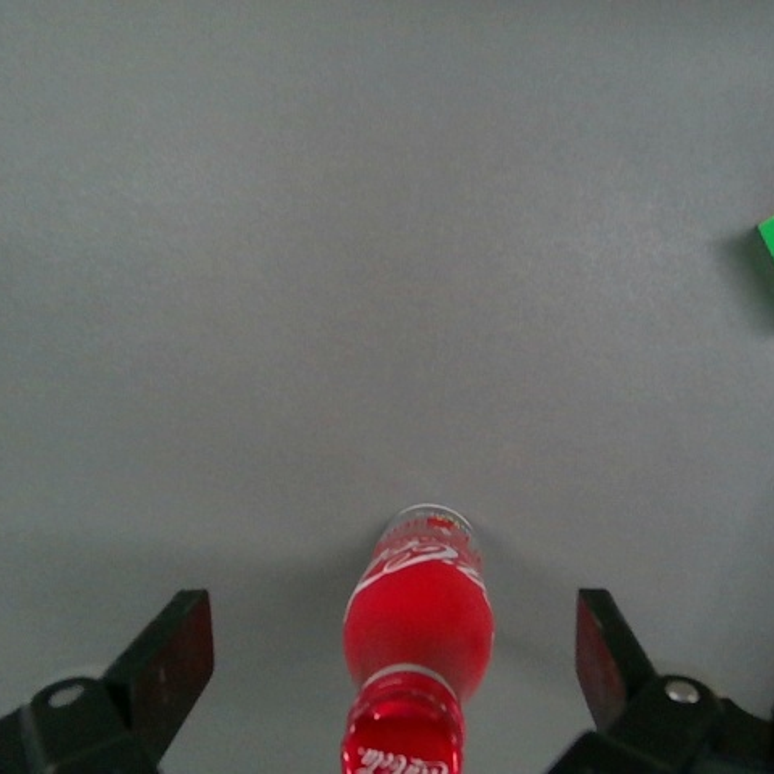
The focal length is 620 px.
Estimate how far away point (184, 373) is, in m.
0.330
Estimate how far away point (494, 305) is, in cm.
32.6
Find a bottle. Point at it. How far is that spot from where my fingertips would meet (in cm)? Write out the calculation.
Where the fingertips would meet: at (388, 601), depth ≈ 15.5 cm
Bottle: at (420, 623), depth ≈ 18.8 cm
Forward = object depth - fingertip depth = 18.8 - 15.5 = 3.3 cm
Right of the fingertips ≈ 0.8 cm
Down from the fingertips ≈ 1.8 cm
Distance = √(forward² + right² + down²) = √(3.3² + 0.8² + 1.8²) = 3.8 cm
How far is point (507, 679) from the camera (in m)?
0.320
